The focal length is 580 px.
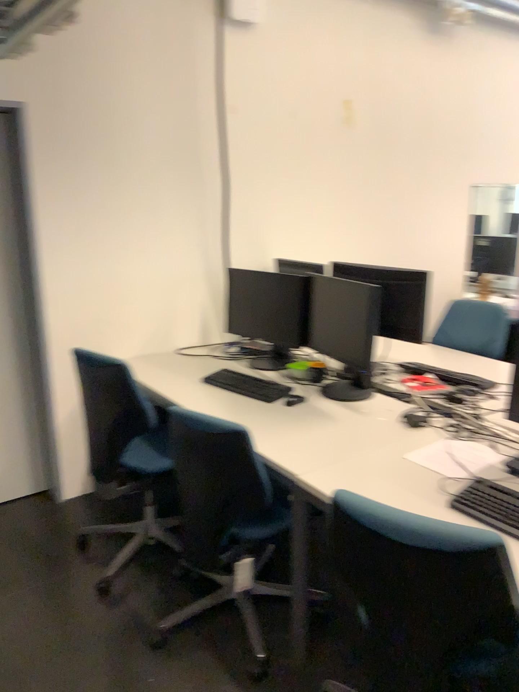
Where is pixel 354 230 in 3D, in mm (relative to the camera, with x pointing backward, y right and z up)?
(-3949, 656, 744)

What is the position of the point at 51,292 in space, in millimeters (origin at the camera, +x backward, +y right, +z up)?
(-2883, -1036, 232)

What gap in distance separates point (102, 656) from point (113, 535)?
75cm

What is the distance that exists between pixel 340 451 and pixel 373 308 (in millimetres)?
642

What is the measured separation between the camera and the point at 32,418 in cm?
315

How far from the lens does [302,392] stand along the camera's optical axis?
8.52 feet

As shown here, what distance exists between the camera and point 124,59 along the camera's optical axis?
9.30 feet

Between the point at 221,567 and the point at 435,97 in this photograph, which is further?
the point at 435,97

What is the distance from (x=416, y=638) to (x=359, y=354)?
1342mm

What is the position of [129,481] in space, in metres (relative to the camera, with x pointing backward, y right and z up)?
(-2.55, -0.57, -0.63)

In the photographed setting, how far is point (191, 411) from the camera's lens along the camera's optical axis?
2.37m

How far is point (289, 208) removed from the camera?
11.8ft

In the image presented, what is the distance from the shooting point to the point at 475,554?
109cm

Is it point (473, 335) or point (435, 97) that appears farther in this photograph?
point (435, 97)

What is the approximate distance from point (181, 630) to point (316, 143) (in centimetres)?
281

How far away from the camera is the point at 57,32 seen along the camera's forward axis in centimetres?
251

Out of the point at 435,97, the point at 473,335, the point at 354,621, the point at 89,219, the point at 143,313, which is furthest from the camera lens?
the point at 435,97

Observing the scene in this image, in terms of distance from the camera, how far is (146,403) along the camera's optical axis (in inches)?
94.8

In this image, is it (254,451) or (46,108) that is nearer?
(254,451)

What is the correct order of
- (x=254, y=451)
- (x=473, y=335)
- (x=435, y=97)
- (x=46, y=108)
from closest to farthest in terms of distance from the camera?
(x=254, y=451)
(x=46, y=108)
(x=473, y=335)
(x=435, y=97)

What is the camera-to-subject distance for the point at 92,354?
97.1 inches

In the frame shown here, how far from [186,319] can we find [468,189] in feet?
8.54

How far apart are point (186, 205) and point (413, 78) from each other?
197 centimetres
